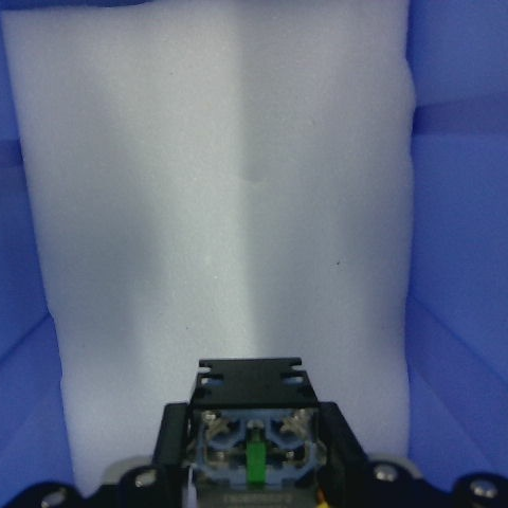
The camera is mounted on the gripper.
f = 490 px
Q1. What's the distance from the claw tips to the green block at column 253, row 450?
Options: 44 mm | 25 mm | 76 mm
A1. 25 mm

